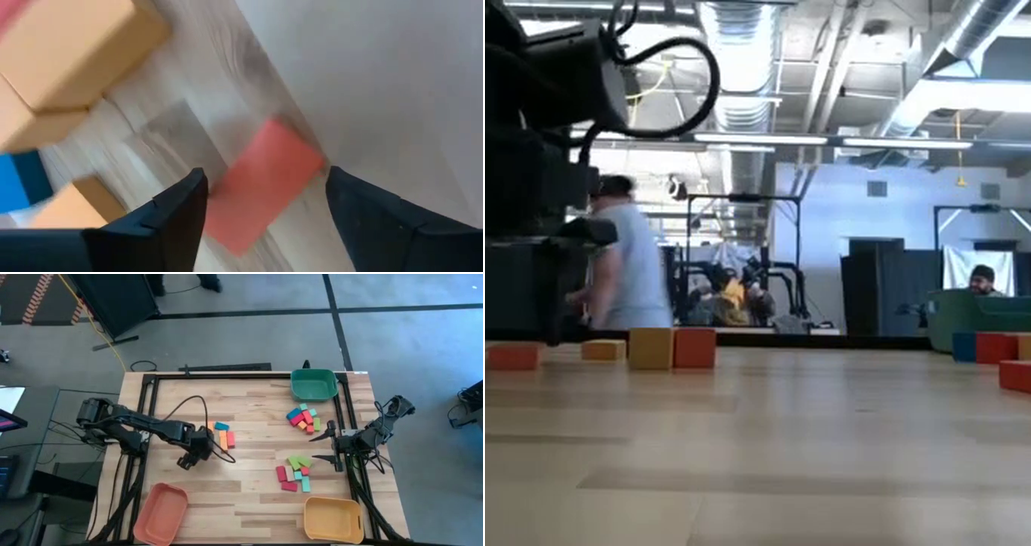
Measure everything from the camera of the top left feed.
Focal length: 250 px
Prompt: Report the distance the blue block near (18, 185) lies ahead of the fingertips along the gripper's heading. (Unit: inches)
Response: 0.4 inches.

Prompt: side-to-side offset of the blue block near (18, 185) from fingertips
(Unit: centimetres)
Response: Left 12.5 centimetres.

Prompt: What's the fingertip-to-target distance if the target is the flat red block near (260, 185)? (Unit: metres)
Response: 0.004 metres.

